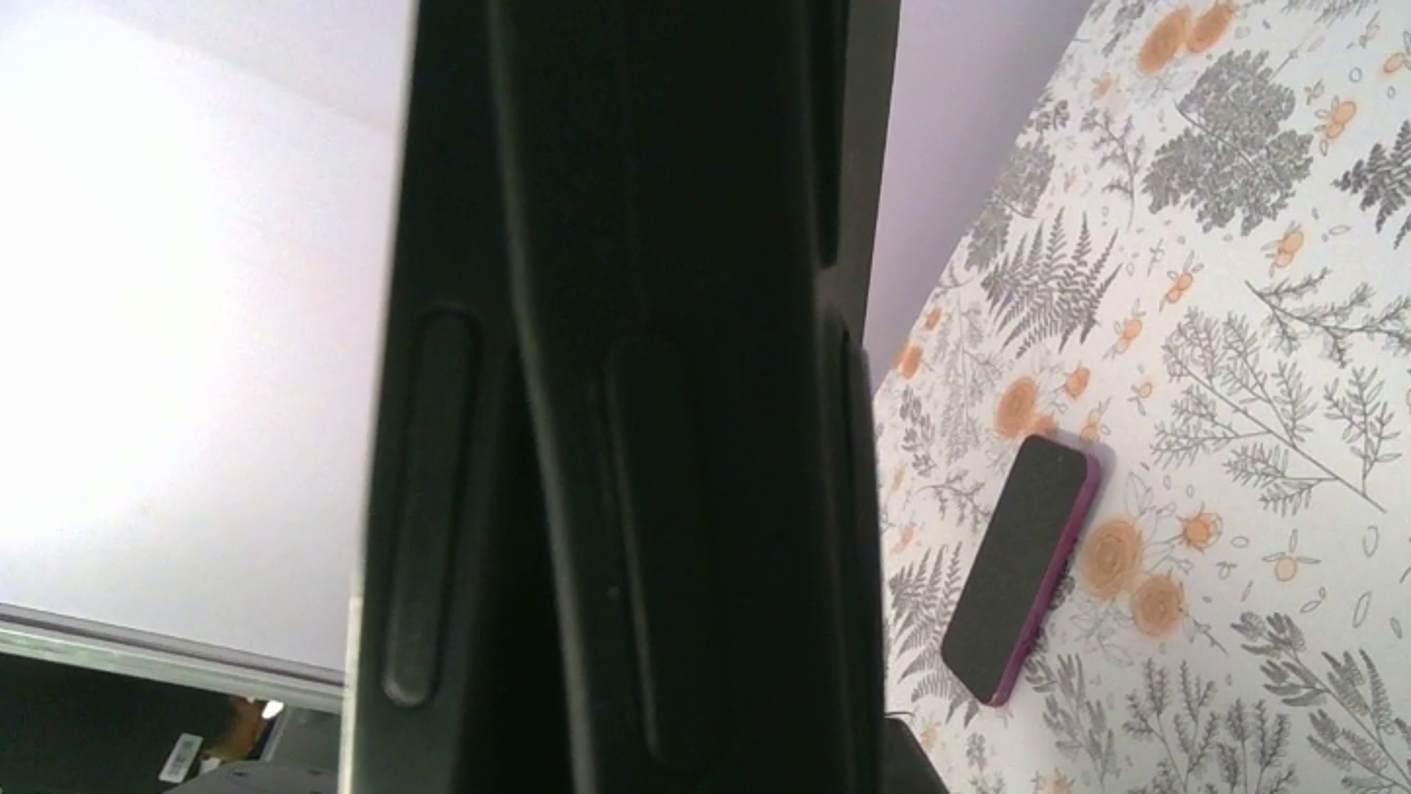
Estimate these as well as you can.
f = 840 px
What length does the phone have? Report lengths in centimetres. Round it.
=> 14
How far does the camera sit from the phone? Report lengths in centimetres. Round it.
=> 46
